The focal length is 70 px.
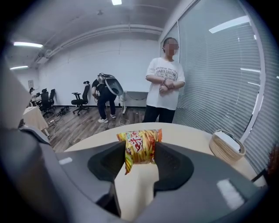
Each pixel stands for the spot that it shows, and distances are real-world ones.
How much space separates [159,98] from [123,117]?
139.7 centimetres

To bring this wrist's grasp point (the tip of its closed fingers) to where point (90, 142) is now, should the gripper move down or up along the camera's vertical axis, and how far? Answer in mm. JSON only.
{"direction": "down", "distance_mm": 101}

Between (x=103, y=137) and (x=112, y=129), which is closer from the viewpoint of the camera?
(x=103, y=137)

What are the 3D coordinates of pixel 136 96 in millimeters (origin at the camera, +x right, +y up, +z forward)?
(-131, 443, 2227)

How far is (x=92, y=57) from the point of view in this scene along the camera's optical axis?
1710mm

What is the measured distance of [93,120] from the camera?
159.1cm

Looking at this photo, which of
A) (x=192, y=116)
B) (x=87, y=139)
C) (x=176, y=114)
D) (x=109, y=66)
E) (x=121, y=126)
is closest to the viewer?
(x=87, y=139)

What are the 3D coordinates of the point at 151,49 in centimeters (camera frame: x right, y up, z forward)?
(36.3, 206.8, 179.2)

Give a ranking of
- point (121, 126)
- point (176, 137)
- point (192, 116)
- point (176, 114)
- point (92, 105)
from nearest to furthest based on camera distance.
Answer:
point (176, 137)
point (121, 126)
point (192, 116)
point (176, 114)
point (92, 105)

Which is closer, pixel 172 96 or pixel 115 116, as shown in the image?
pixel 172 96

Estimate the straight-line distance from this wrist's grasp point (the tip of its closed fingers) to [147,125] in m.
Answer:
0.32

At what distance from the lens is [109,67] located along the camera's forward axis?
1.93m

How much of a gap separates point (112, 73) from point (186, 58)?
2.17 metres

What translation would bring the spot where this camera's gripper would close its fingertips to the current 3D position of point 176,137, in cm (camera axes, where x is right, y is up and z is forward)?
(20.3, -9.8, 21.3)

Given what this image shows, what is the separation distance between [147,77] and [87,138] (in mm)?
785

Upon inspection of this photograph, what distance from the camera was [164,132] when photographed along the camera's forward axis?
354mm

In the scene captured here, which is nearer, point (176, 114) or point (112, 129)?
point (112, 129)

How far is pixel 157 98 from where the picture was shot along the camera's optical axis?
29.79 inches

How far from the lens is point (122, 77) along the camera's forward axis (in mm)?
2080

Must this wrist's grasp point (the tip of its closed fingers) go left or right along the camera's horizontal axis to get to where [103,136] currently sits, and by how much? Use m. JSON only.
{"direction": "left", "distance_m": 0.183}

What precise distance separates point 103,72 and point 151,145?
2680 millimetres

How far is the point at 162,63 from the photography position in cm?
66.0

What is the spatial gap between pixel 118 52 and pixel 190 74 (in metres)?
2.33

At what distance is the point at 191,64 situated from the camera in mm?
648

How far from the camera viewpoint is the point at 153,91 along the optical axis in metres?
0.76

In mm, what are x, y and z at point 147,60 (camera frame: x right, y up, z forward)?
(209, 1662, 1925)

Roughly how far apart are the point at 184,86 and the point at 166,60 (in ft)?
1.51
